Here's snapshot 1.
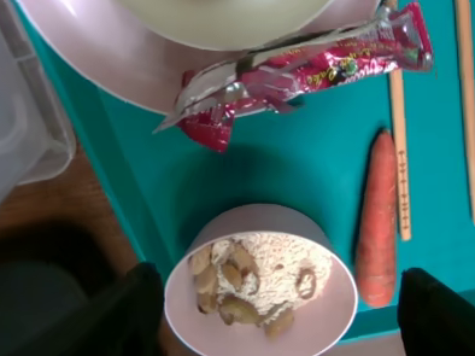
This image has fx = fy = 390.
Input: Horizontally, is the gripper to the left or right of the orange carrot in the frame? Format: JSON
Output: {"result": "left"}
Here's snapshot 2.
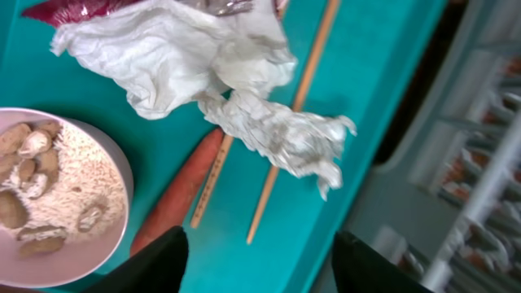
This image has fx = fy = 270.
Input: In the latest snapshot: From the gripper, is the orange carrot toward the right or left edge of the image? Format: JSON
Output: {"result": "left"}
